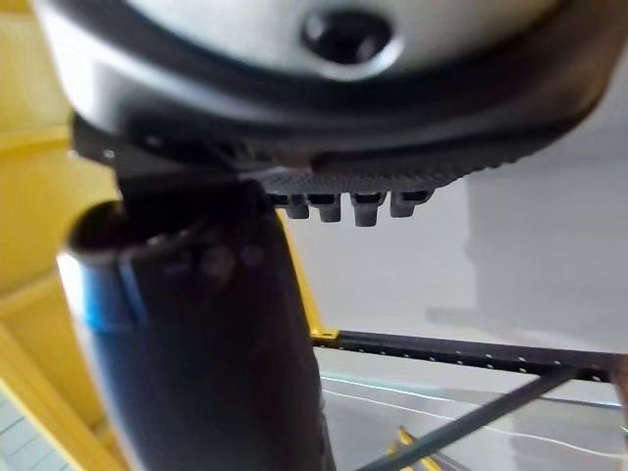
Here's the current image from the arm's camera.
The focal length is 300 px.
Prompt: Pixel (230, 332) is how far from the camera?
Response: 48 mm

Prompt: Estimate the camera's range to pixel (378, 67).
Response: 55 mm

Prompt: Distance from pixel (119, 410) to pixel (378, 67)?
Response: 73 mm

Prompt: Camera distance of pixel (215, 444)?
Response: 50 mm

Prompt: i need the depth for pixel (529, 137)
Response: 65 mm

